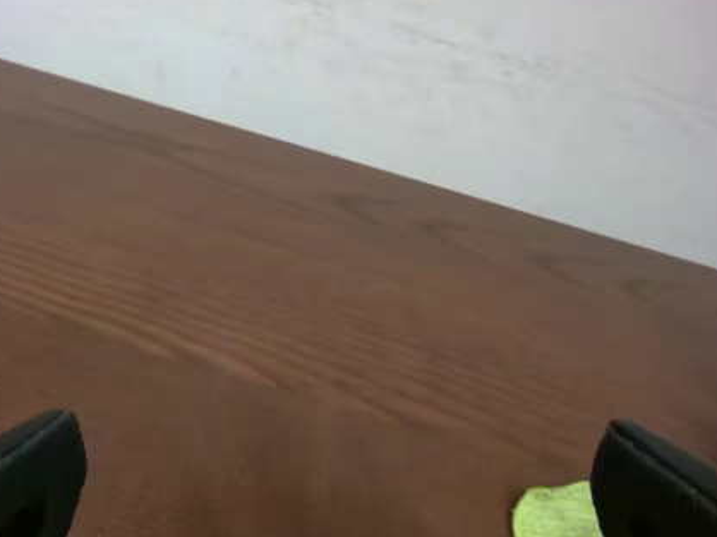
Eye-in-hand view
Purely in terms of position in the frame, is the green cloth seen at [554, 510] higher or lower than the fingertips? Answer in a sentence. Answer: The green cloth seen at [554, 510] is lower in the frame.
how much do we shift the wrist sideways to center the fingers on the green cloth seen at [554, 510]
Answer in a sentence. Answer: In the left-right direction, the green cloth is displaced from the claw by 11.8 cm right.
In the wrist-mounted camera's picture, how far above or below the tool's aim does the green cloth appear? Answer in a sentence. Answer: In gripper coordinates, the vertical delta from the gripper's pointing axis to the green cloth is 18.6 cm down.
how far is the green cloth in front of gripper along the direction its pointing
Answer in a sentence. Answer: Measured along the approach axis, the fingertips are short of the green cloth by 13.4 cm.
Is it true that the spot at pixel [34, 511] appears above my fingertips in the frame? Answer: No.
